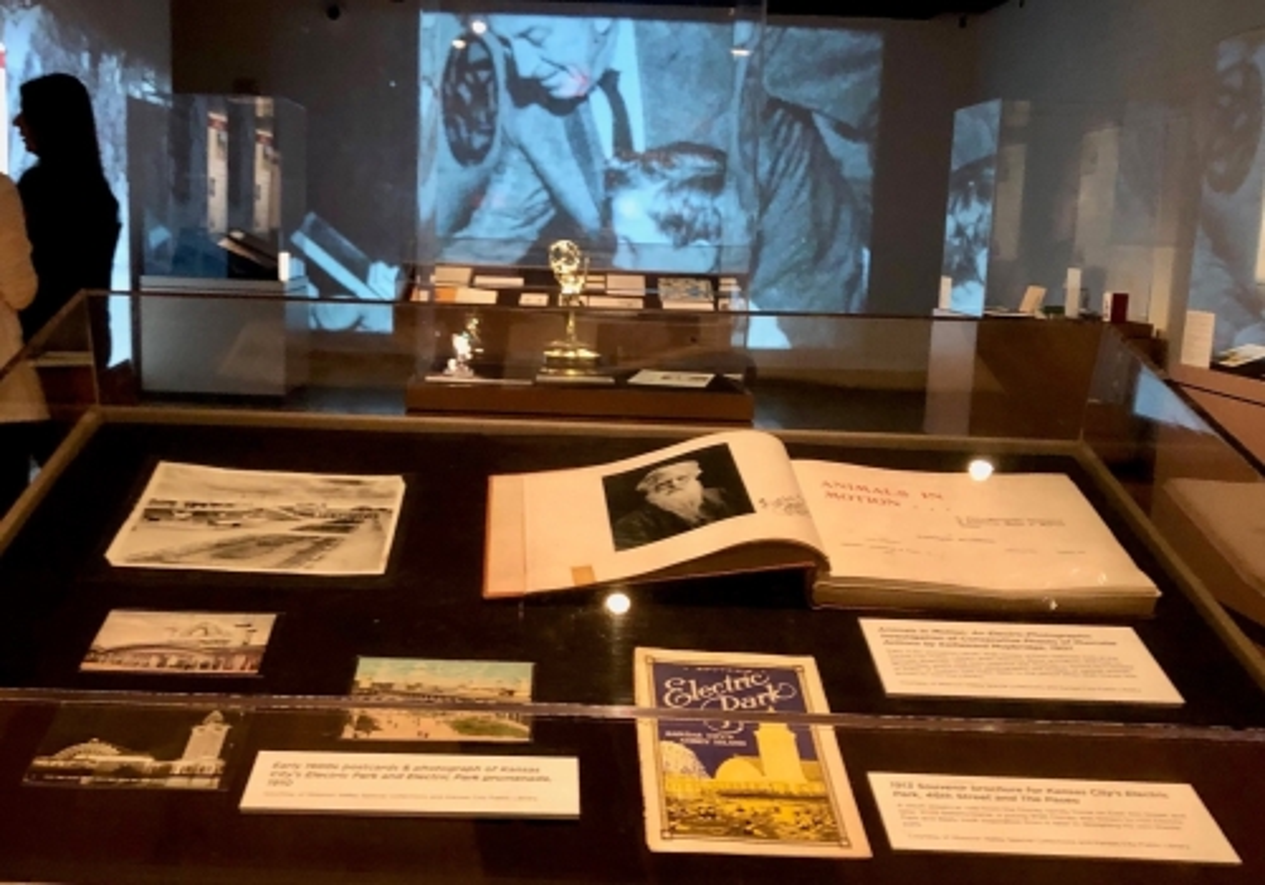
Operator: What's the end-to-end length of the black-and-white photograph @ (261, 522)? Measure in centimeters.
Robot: It's 22 centimetres long.
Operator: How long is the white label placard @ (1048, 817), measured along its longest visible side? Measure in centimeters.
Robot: It comes to about 22 centimetres.
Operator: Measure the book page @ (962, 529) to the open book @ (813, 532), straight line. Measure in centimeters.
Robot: Approximately 15 centimetres.
